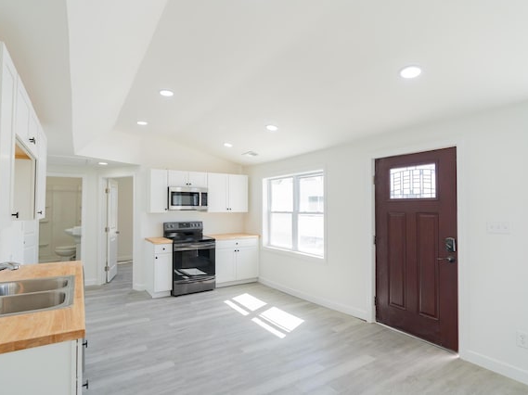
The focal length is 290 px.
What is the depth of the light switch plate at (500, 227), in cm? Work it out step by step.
Opposite edges: (486, 228), (510, 228)
Physical size ~ 21.2 cm
Size in the image = 510 - 486 = 24 px
Distance from the camera = focal length * physical size / size in the image = 290 * 21.2 / 24 = 256.2 cm
